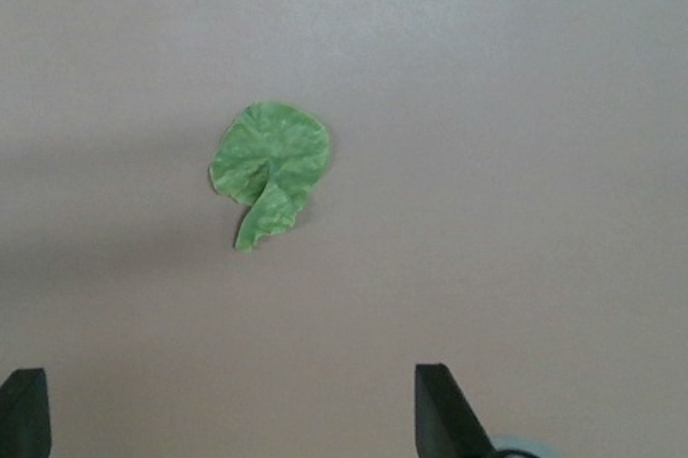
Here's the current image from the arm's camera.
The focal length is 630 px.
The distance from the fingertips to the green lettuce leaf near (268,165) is 43.3 cm.
